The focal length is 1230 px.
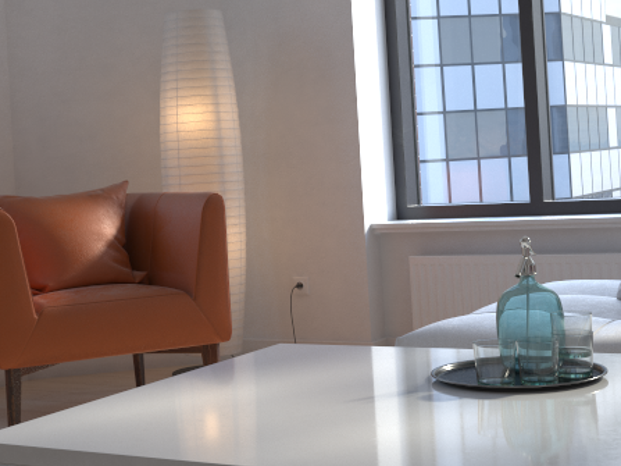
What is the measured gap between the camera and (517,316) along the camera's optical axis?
2.44m

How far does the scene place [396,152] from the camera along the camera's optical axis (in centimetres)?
562

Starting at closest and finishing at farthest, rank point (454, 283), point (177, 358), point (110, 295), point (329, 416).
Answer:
point (329, 416) < point (110, 295) < point (454, 283) < point (177, 358)

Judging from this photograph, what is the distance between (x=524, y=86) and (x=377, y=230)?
88 cm

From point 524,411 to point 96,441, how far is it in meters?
0.71

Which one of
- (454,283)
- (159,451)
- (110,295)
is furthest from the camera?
(454,283)

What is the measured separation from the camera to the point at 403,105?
18.4 ft

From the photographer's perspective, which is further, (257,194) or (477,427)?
(257,194)

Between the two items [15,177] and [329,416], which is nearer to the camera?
[329,416]

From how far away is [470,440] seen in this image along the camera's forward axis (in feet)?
6.29

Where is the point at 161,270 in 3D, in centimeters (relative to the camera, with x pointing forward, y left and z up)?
(459, 56, -14)

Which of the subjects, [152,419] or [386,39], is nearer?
[152,419]

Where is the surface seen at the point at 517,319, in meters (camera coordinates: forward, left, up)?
(2.44, -0.40, -0.17)

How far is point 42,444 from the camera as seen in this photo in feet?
6.60

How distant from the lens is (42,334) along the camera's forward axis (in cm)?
408

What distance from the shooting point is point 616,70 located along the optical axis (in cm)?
527

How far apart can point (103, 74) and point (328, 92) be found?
101 cm

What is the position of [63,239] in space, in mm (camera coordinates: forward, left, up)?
(4452, 903, -26)

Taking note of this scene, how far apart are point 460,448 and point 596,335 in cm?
135

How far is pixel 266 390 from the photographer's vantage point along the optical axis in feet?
7.90

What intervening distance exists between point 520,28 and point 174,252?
187cm

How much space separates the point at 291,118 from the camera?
18.0ft

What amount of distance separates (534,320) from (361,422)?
513mm
